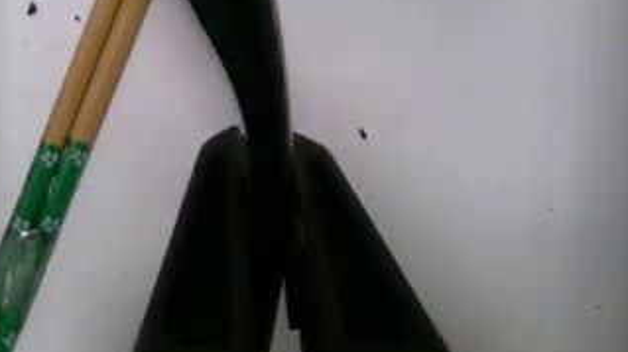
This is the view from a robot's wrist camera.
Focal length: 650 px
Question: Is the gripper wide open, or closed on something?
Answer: Closed on something

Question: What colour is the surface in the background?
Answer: The surface is a whitish grey.

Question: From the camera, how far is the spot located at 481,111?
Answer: The camera is 19.6 centimeters from the spot located at 481,111.

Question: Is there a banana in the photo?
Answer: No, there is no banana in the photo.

